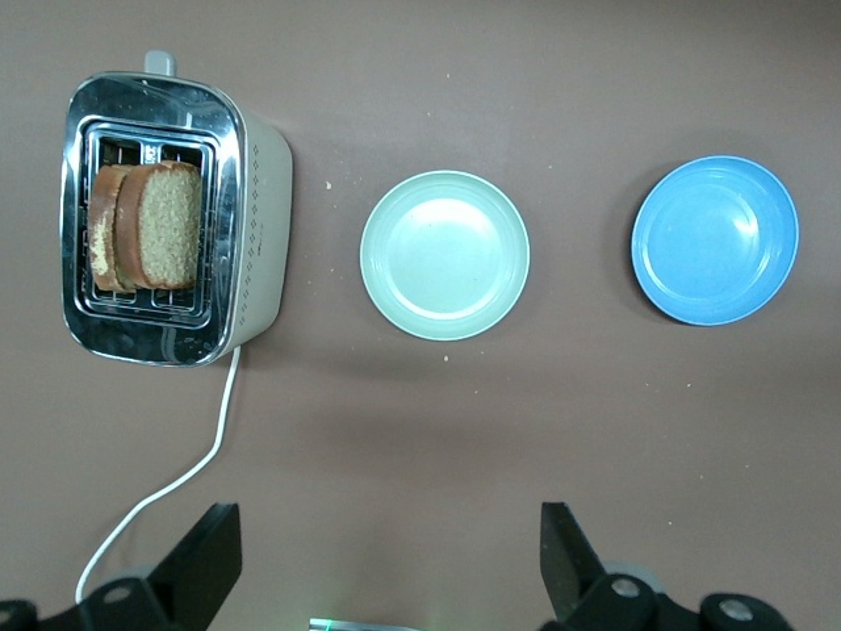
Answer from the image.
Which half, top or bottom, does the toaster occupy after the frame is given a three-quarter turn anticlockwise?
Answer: Top.
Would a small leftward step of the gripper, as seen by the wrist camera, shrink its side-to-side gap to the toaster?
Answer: Yes.
